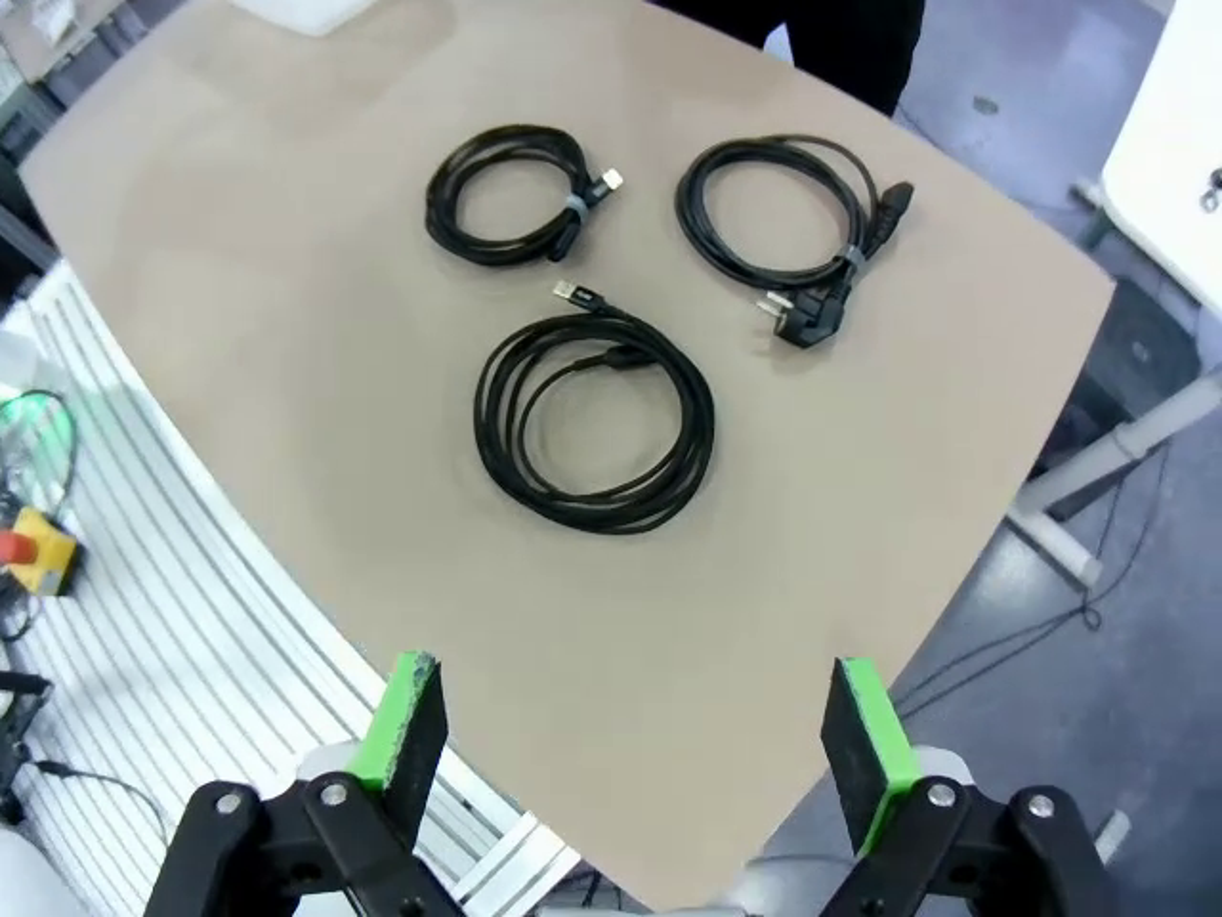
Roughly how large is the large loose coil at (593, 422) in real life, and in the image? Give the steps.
Physical size ≈ 14.7 cm
Edges: (540, 515), (650, 325)
Size in the image = sqrt((650 - 540)^2 + (515 - 325)^2) = 220 px
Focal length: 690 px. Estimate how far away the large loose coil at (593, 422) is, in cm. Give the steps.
Depth = focal length * physical size / size in the image = 690 * 14.7 / 220 = 46.1 cm
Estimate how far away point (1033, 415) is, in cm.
43.8
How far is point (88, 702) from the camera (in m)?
0.583
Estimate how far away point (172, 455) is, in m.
0.649
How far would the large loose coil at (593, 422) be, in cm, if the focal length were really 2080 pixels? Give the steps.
Depth = focal length * physical size / size in the image = 2080 * 14.7 / 220 = 139.0 cm
